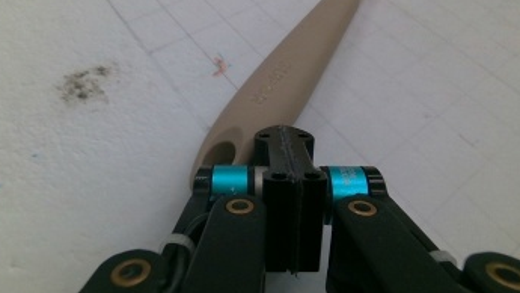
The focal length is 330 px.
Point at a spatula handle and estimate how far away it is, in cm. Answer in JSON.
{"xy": [284, 80], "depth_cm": 11.3}
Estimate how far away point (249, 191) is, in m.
0.078
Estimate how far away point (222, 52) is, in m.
0.146
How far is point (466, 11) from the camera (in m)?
0.169
